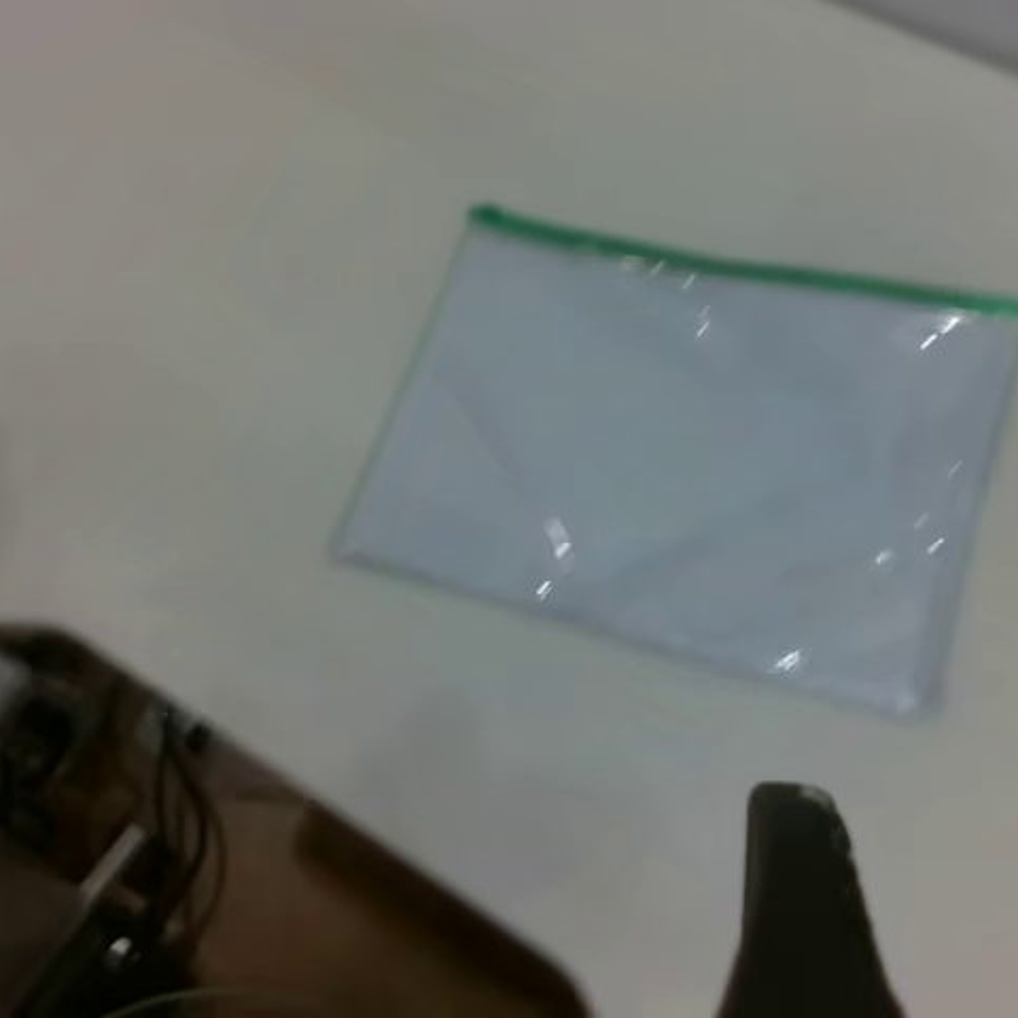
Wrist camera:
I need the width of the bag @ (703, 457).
It's about 30.7 cm across.
